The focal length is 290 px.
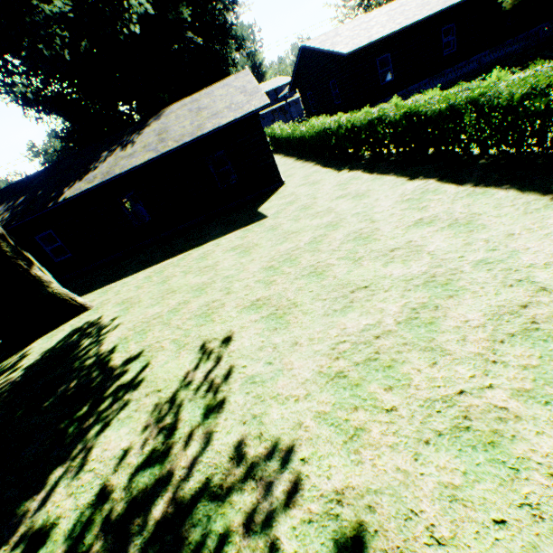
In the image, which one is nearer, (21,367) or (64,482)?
(64,482)

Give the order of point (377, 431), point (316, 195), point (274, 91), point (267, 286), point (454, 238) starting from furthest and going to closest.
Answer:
1. point (274, 91)
2. point (316, 195)
3. point (267, 286)
4. point (454, 238)
5. point (377, 431)

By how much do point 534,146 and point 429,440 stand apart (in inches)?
273

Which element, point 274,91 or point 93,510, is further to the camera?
point 274,91

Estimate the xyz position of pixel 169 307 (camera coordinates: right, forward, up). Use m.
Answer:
(-2.85, 7.65, -0.83)

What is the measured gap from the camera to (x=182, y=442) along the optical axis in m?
3.84

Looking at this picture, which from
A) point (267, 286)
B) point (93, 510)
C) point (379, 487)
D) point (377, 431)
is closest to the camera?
point (379, 487)

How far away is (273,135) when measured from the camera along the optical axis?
98.3 feet

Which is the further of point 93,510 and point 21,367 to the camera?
point 21,367

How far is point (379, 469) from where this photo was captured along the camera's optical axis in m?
2.72

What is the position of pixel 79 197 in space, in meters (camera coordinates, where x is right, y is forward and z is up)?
(-9.88, 14.42, 3.95)

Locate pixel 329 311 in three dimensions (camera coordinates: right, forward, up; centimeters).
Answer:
(91, 497, -60)

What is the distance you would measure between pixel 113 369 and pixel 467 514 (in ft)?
20.6

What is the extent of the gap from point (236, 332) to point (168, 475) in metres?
2.50

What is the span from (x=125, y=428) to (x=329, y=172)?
1253 centimetres

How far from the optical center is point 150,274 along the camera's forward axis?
35.7 ft

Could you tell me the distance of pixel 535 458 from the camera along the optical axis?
2368 mm

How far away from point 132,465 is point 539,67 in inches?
415

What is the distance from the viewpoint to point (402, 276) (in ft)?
16.4

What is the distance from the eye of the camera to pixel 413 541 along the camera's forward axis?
7.30 ft

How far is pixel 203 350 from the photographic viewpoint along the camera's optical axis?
17.8 feet

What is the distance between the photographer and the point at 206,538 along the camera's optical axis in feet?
9.12

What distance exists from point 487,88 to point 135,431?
9892 mm
